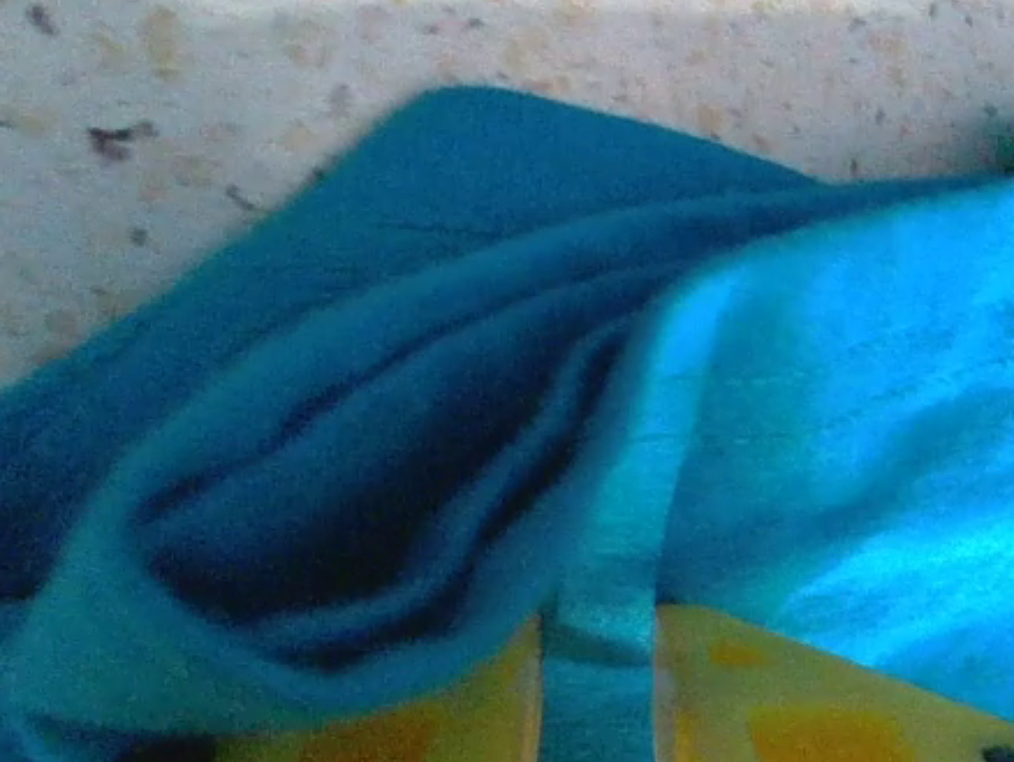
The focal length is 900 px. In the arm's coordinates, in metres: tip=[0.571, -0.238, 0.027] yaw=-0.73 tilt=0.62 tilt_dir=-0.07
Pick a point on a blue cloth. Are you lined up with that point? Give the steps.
Blue cloth: pixel (980, 436)
Where the gripper would land if lowered straight down: (593, 651)
Error right in the picture ≈ 0.048 m
Error up in the picture ≈ 0.019 m
Picture right, in the arm's axes = (cos(yaw), sin(yaw)) = (cos(-0.73), sin(-0.73)) = (0.745, -0.667)
Picture up, in the arm's axes = (-sin(yaw), cos(yaw)) = (0.667, 0.745)
Move = error right · picture right + error up · picture up = 0.048 · (0.745, -0.667) + 0.019 · (0.667, 0.745) = (0.048, -0.018) m
Goal = tip + move = (0.571, -0.238) + (0.048, -0.018) = (0.619, -0.256) m
Length of the move = √(0.048² + (-0.018)²) = 0.051 m
Lined up (within 0.02 m)? 0.051 ≥ 0.02, so no
